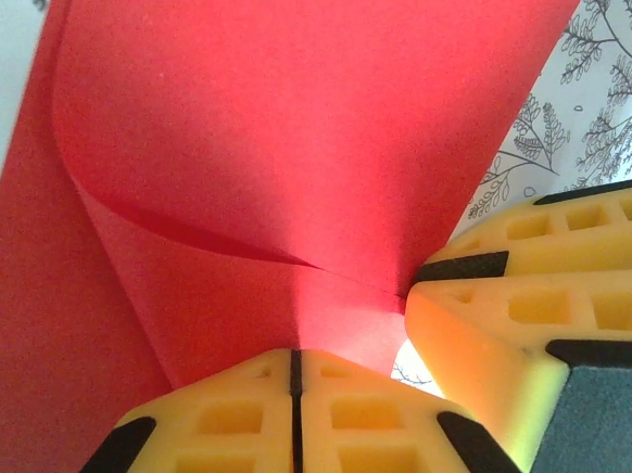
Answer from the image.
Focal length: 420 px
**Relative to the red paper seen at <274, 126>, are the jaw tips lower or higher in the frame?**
lower

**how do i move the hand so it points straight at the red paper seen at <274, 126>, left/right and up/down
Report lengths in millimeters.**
left: 4, up: 54

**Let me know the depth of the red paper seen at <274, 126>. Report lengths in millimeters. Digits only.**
72

